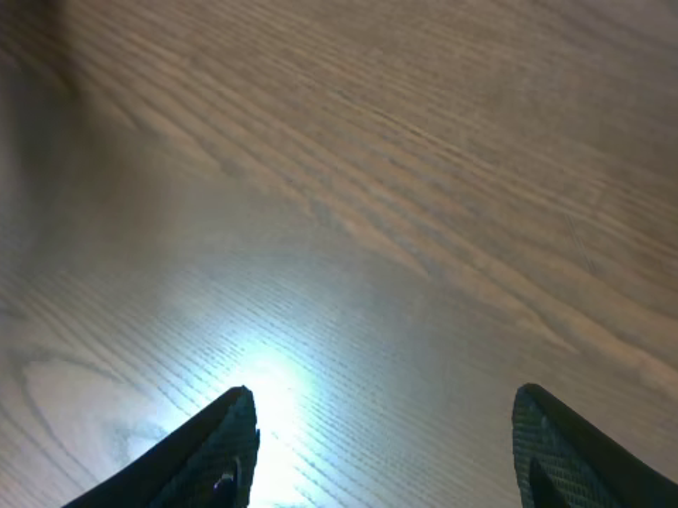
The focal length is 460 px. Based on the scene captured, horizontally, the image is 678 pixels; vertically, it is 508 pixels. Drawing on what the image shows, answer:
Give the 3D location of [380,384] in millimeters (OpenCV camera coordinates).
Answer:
(29, 90, 315)

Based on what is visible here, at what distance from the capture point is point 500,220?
0.991 feet

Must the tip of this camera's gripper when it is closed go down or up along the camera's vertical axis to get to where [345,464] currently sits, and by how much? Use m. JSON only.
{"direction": "down", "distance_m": 0.111}

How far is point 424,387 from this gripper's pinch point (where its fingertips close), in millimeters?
225

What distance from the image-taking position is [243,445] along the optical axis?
90 millimetres

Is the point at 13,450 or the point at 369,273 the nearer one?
the point at 369,273

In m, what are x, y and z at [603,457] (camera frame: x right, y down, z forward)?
(0.037, 0.029, 0.061)

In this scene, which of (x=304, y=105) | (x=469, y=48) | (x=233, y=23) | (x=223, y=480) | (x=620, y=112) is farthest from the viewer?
(x=233, y=23)

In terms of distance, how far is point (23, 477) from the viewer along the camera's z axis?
0.387 meters

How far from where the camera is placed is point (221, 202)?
36.0cm

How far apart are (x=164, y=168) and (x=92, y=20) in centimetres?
15.5

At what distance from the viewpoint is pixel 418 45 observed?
32.8 centimetres

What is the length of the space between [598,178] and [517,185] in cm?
5.2

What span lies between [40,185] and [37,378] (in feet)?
0.527

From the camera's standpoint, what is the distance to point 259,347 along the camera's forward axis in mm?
341

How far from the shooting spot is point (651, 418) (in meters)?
0.267

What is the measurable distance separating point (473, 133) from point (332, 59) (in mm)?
121

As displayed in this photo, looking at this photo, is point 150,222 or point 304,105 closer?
point 304,105

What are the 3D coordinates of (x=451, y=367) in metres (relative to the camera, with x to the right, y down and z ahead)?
(0.076, 0.076, 0.303)

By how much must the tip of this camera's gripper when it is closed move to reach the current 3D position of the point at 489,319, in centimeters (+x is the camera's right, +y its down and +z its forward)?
(9.3, 0.9, 20.4)

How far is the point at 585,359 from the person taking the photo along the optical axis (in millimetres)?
280

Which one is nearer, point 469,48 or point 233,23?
point 469,48

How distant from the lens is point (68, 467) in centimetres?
37.7

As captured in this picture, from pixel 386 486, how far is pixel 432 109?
263 millimetres

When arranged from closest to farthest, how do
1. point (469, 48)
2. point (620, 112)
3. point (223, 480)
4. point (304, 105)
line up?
1. point (223, 480)
2. point (620, 112)
3. point (469, 48)
4. point (304, 105)

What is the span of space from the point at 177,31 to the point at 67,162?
0.471ft

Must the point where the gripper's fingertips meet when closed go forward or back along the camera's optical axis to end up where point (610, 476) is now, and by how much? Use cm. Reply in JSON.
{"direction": "back", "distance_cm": 3.8}
